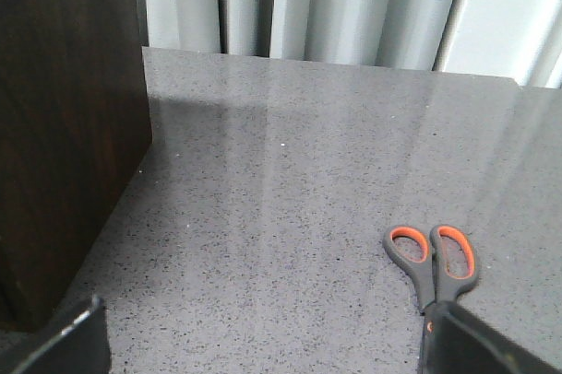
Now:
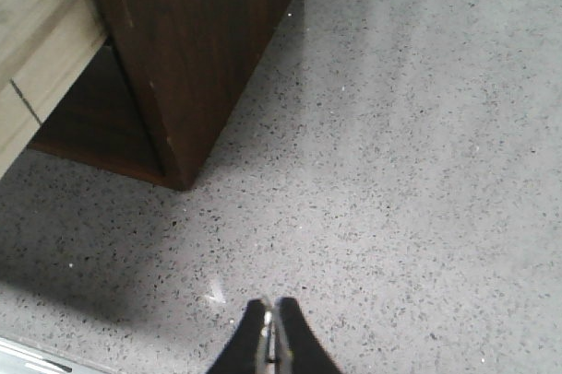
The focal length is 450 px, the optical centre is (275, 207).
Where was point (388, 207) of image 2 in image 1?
[229, 319]
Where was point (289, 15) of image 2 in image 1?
[140, 172]
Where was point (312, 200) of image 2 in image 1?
[162, 322]
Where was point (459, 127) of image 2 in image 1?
[282, 247]
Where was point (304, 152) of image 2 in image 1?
[155, 281]
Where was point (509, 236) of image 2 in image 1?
[326, 327]
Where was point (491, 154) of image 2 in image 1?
[307, 265]
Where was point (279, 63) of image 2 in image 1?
[131, 210]
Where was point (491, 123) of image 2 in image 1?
[306, 241]
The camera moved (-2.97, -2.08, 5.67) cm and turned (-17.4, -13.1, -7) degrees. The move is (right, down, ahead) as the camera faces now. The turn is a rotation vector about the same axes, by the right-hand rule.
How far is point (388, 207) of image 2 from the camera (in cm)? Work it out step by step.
In image 1: (229, 319)
Lens distortion: small
With the camera's turn undone = (229, 319) rotated by (17.4, 13.1, 7) degrees = (328, 180)
Disparity in x = 328 - 388 = -60 px
Pixels from centre = 328 - 275 = 53 px
Depth = (focal length * move right - pixels from centre * move ahead) / disparity = (450 * (-2.97) - 53 * 5.67) / (-60) = (-1336.5 - 300.51) / (-60) = -1637.01 / (-60) = 27.3 cm
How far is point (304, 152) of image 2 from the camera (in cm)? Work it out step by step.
In image 1: (155, 281)
Lens distortion: small
With the camera's turn undone = (155, 281) rotated by (17.4, 13.1, 7) degrees = (262, 134)
Disparity in x = 262 - 304 = -42 px
Pixels from centre = 262 - 275 = -13 px
Depth = (focal length * move right - pixels from centre * move ahead) / disparity = (450 * (-2.97) - (-13) * 5.67) / (-42) = (-1336.5 - (-73.71)) / (-42) = -1262.79 / (-42) = 30.1 cm
